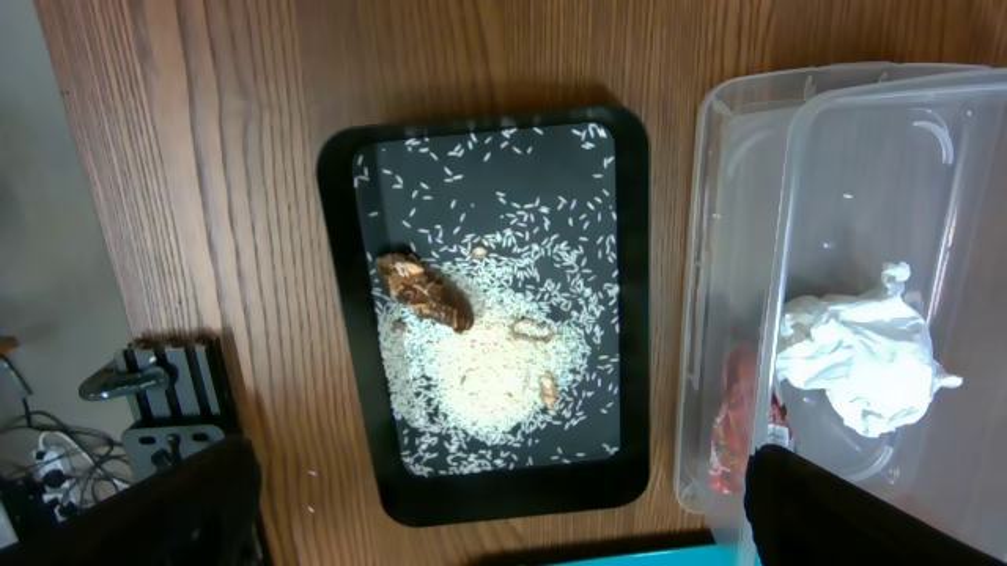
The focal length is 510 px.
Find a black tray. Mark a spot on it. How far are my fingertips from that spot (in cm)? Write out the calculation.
Where the fingertips would meet: at (501, 464), depth ≈ 9.5 cm
Black tray: at (600, 481), depth ≈ 39.5 cm
Forward = object depth − fingertip depth = 39.5 − 9.5 = 30.0 cm
Right of the fingertips ≈ 7.3 cm
Down from the fingertips ≈ 11.9 cm
Straight-line distance = √(forward² + right² + down²) = √(30.0² + 7.3² + 11.9²) = 33.1 cm
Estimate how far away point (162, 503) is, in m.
0.07
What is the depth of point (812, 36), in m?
0.31
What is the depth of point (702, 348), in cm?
36.1
